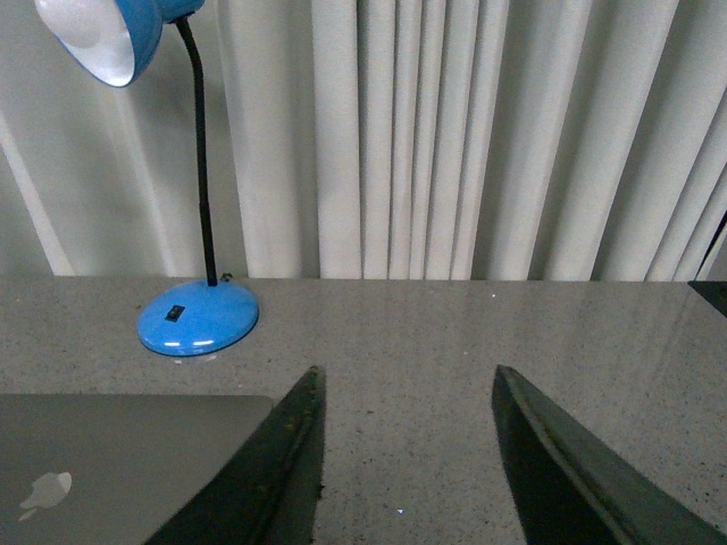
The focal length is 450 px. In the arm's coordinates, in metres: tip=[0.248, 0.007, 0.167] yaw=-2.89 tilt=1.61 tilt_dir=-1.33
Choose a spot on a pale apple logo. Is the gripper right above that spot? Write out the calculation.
Pale apple logo: at (51, 487)
Going straight down, the gripper lands: below the image
Offset right in the image ≈ -0.253 m
Offset up in the image ≈ 0.154 m
Image right, in the arm's axes = (cos(yaw), sin(yaw)) = (cos(-2.89), sin(-2.89)) = (-0.969, -0.249)
Image up, in the arm's axes = (-sin(yaw), cos(yaw)) = (0.249, -0.969)
Move = offset right × image right + offset up × image up = -0.253 × (-0.969, -0.249) + 0.154 × (0.249, -0.969) = (0.284, -0.086) m
Target = tip + move = (0.248, 0.007) + (0.284, -0.086) = (0.532, -0.079) m
Distance to move = √(0.284² + (-0.086)²) = 0.297 m
Lined up (within 0.02 m)? 0.297 ≥ 0.02, so no
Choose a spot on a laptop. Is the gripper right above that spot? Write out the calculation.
Laptop: at (99, 468)
Going straight down, the gripper lands: below the image
Offset right in the image ≈ -0.225 m
Offset up in the image ≈ 0.172 m
Image right, in the arm's axes = (cos(yaw), sin(yaw)) = (cos(-2.89), sin(-2.89)) = (-0.969, -0.249)
Image up, in the arm's axes = (-sin(yaw), cos(yaw)) = (0.249, -0.969)
Move = offset right × image right + offset up × image up = -0.225 × (-0.969, -0.249) + 0.172 × (0.249, -0.969) = (0.261, -0.111) m
Target = tip + move = (0.248, 0.007) + (0.261, -0.111) = (0.509, -0.104) m
Distance to move = √(0.261² + (-0.111)²) = 0.284 m
Lined up (within 0.02 m)? 0.284 ≥ 0.02, so no
